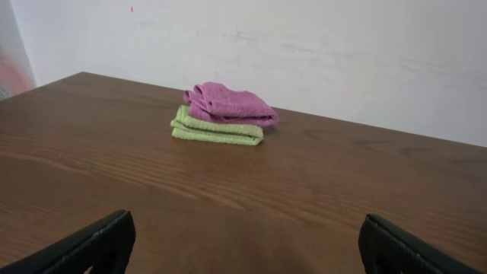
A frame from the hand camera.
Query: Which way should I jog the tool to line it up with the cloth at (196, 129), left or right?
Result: Left
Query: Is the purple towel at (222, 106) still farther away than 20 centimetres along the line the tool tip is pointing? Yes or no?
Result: Yes
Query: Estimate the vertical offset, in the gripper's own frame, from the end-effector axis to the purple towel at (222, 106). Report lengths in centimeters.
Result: Down: 6.5 centimetres
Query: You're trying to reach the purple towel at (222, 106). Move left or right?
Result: Left
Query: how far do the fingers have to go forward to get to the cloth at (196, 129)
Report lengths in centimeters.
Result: Approx. 32.9 centimetres
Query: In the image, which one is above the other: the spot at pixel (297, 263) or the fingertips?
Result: The fingertips
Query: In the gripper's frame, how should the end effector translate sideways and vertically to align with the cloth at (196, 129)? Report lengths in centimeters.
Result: Left: 8.7 centimetres and down: 10.8 centimetres
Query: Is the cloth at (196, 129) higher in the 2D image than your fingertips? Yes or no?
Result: Yes
